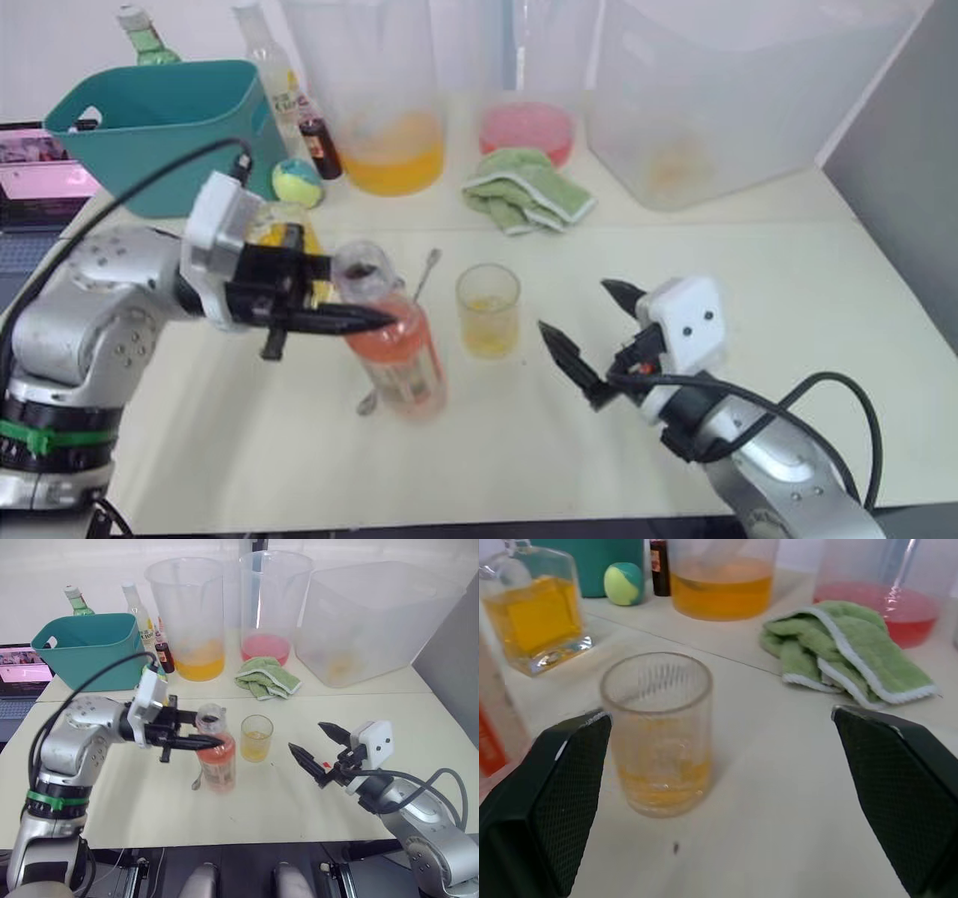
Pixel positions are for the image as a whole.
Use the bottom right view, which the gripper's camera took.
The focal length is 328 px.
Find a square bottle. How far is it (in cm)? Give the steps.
Position in the image: (534, 611)
Edge pixels: (489, 617), (577, 577)
Size in the image = sqrt((577 - 489)^2 + (617 - 577)^2) = 97 px
Real size ≈ 10.4 cm
Depth = focal length * real size / size in the image = 328 * 10.4 / 97 = 35.2 cm
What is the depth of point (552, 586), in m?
0.354
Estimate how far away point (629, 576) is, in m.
0.495
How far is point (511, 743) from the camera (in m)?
0.191
